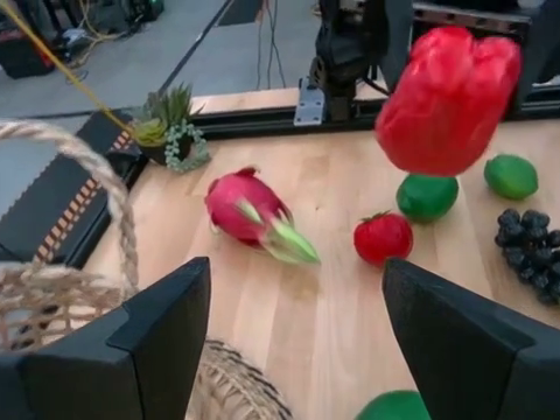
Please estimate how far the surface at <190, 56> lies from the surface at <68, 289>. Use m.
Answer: roughly 3.451 metres
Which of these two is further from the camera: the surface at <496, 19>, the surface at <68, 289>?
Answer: the surface at <68, 289>
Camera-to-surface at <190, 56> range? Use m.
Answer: roughly 3.366 metres
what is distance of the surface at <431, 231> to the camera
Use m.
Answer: roughly 0.487 metres
